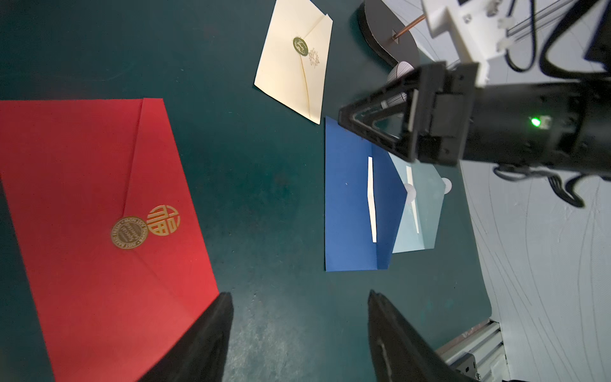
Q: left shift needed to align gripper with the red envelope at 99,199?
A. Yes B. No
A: A.
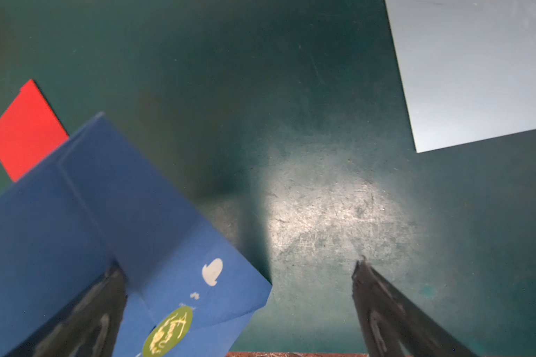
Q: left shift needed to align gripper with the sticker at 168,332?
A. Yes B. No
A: A.
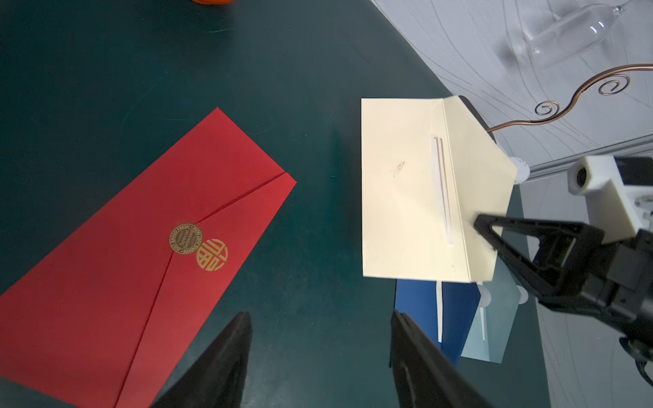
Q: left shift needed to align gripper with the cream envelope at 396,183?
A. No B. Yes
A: A.
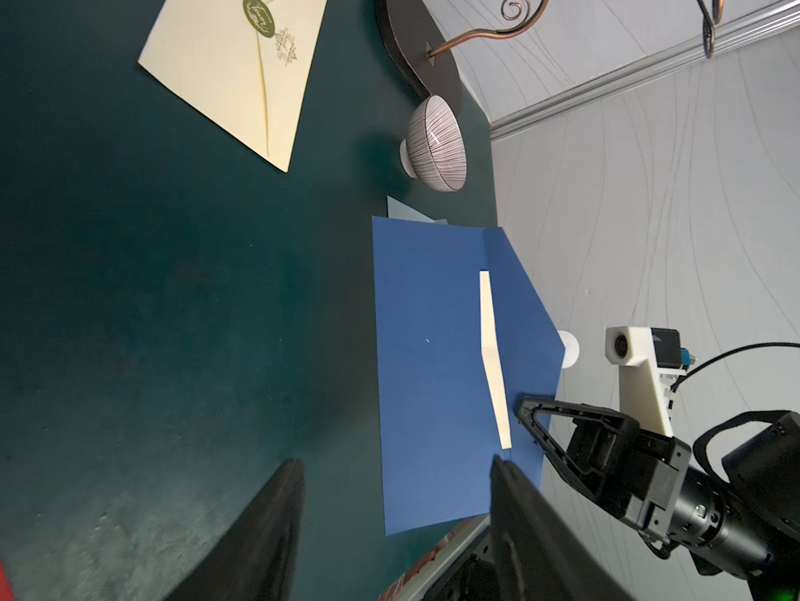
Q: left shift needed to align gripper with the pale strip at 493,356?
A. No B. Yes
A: A.
